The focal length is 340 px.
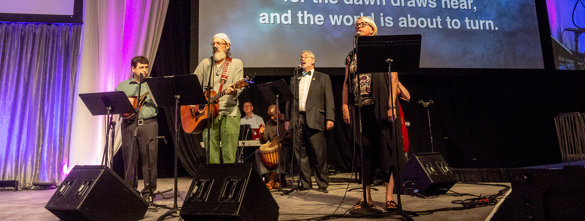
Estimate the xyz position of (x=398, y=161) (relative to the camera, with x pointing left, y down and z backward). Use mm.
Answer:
(-871, 421, -2770)

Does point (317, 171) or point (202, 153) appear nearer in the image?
point (317, 171)

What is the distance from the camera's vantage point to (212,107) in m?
3.31

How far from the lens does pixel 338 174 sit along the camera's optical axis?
6262mm

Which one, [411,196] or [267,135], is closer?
[411,196]

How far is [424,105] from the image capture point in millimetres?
5734

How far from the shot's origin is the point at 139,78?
4094mm

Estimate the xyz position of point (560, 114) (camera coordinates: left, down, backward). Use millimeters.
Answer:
(-5785, 79, -7285)

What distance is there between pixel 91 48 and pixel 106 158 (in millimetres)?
3125

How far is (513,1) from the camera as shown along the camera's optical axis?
262 inches

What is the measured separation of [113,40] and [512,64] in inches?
285

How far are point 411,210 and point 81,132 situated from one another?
16.6 feet

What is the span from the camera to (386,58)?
247cm

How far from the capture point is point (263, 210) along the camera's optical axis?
2.24m

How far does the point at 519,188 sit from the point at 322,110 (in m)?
2.77

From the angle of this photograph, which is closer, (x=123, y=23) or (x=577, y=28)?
(x=123, y=23)

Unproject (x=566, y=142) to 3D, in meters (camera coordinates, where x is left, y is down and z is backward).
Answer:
(-5.89, 0.68, -7.27)

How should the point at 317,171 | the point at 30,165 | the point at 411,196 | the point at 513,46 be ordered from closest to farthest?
1. the point at 411,196
2. the point at 317,171
3. the point at 30,165
4. the point at 513,46

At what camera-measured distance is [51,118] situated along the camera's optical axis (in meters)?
5.66

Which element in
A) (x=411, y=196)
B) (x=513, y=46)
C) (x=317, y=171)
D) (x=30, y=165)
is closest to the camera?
(x=411, y=196)

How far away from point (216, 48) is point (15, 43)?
4902 millimetres

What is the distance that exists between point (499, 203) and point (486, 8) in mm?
4780

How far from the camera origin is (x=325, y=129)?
4.56 metres
